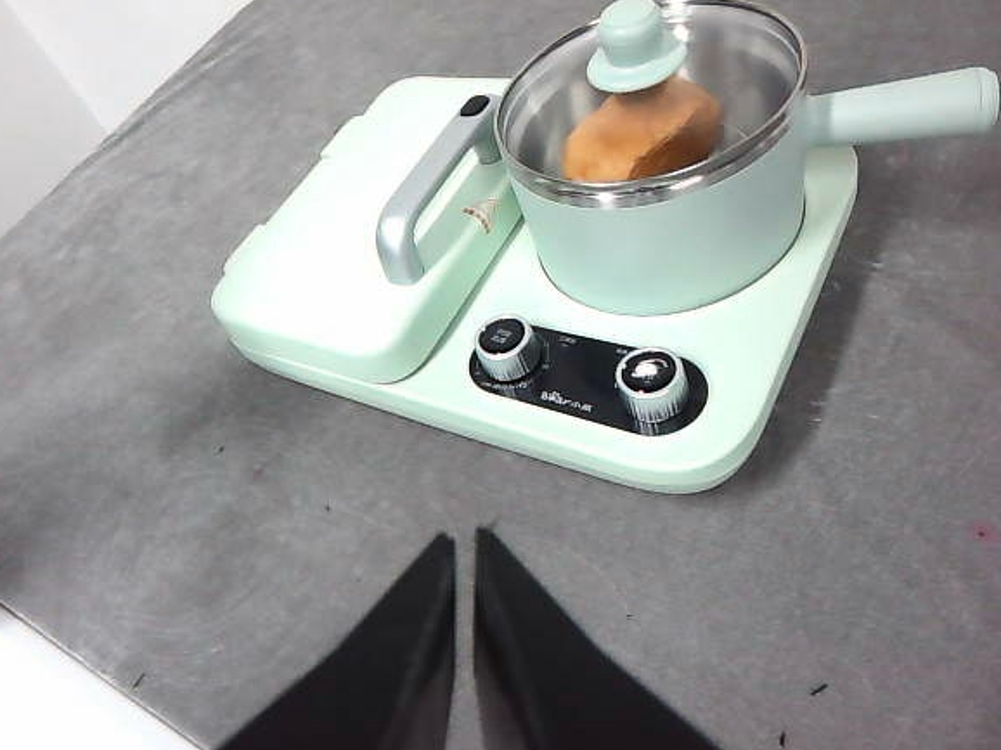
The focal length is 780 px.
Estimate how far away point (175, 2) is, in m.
1.225
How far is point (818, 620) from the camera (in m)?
0.357
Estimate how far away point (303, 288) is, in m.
0.486
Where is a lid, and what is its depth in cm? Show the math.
Pixel: (733, 45)
Endpoints: (651, 2), (651, 201)
Size in the image = 201 - 2 = 199 px
Actual size: about 9.6 cm
Distance = focal length * actual size / size in the image = 780 * 9.6 / 199 = 37.6 cm
